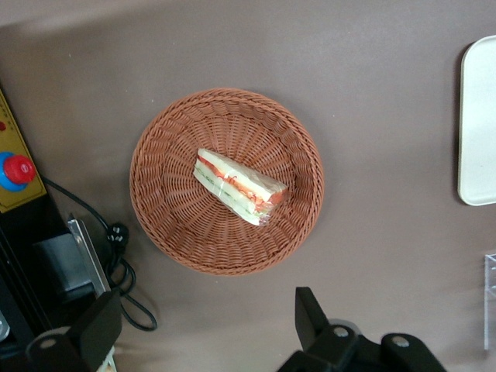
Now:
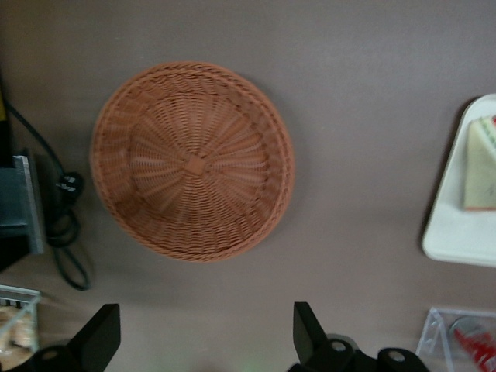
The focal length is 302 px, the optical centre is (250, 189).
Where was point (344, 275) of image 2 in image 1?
[393, 246]
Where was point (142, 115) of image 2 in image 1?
[167, 152]
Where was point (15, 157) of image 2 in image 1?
[68, 223]
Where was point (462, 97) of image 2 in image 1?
[456, 48]
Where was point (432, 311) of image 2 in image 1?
[488, 256]
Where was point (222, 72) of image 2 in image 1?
[232, 92]
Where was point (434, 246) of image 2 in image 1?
[472, 194]
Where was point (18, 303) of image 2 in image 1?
hidden
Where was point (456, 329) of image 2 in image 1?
out of view
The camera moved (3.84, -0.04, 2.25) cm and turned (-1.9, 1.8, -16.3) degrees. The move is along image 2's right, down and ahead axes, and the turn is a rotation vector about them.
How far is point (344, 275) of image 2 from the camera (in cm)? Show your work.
Match in image 1: (393, 246)
Lens distortion: small
With the camera's turn undone = (393, 246) rotated by (1.9, -1.8, 16.3) degrees = (361, 271)
Parallax in x = 361 − 344 = 17 px
Pixels from centre = 361 − 250 = 111 px
Depth = (focal length × move right − pixels from centre × move ahead) ÷ parallax = (302 × 3.84 − 111 × 2.25) ÷ 17 = (1159.68 − 249.75) ÷ 17 = 909.93 ÷ 17 = 53.5 cm
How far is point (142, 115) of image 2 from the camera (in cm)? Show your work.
Match in image 1: (167, 152)
Lens distortion: small
With the camera's turn undone = (167, 152) rotated by (1.9, -1.8, 16.3) degrees = (172, 118)
Parallax in x = 172 − 142 = 30 px
Pixels from centre = 172 − 250 = -78 px
Depth = (focal length × move right − pixels from centre × move ahead) ÷ parallax = (302 × 3.84 − (-78) × 2.25) ÷ 30 = (1159.68 − (-175.5)) ÷ 30 = 1335.18 ÷ 30 = 44.5 cm
